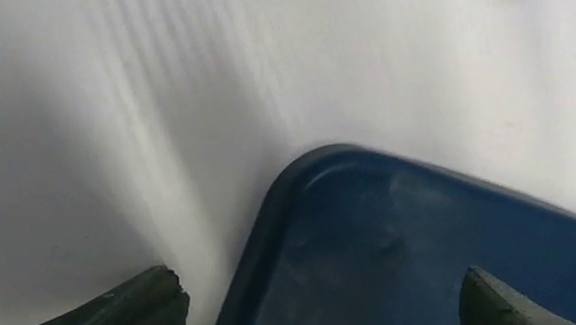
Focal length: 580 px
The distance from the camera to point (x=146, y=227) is 14.9 cm.
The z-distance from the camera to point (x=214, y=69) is 14.7 cm.
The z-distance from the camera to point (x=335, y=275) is 16.3 cm.
